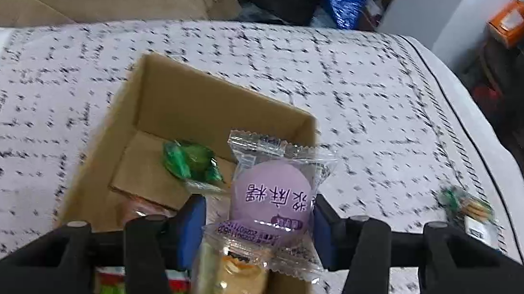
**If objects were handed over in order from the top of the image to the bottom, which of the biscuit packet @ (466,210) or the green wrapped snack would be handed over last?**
the biscuit packet

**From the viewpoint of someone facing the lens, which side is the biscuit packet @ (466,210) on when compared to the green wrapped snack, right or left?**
left

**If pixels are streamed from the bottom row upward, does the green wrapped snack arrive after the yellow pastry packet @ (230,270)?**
yes

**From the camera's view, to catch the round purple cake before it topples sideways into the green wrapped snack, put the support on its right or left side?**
left

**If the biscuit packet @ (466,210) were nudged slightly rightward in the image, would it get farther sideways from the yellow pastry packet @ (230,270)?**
yes

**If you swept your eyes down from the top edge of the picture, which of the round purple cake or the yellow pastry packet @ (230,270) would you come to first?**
the round purple cake

